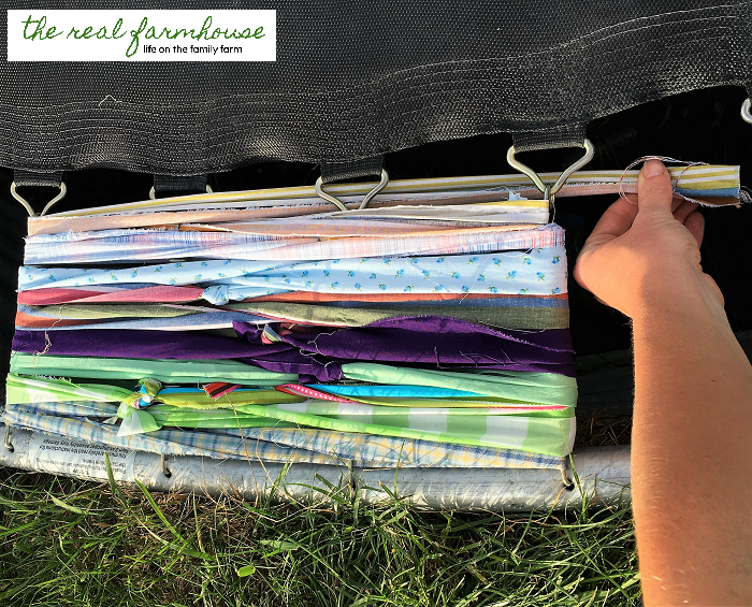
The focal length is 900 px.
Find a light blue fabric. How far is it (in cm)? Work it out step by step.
Location: (332, 276)
Opposite edges: (18, 280), (564, 272)
Size in the image = √((564 - 18)² + (280 - 272)²) = 546 px
Actual size ≈ 40.7 cm
Depth = focal length · actual size / size in the image = 900 · 40.7 / 546 = 67.1 cm
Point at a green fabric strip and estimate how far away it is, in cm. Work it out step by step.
Location: (402, 425)
Opposite edges: (147, 409), (566, 435)
Size in the image = √((566 - 147)² + (435 - 409)²) = 420 px
Actual size ≈ 31.1 cm
Depth = focal length · actual size / size in the image = 900 · 31.1 / 420 = 66.6 cm
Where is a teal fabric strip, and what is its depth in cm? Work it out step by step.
Location: (475, 383)
Opposite edges: (342, 367), (576, 391)
Size in the image = √((576 - 342)² + (391 - 367)²) = 235 px
Actual size ≈ 17.1 cm
Depth = focal length · actual size / size in the image = 900 · 17.1 / 235 = 65.5 cm
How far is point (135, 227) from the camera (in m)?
0.715
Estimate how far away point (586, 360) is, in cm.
86.8
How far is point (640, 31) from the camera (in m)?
0.634
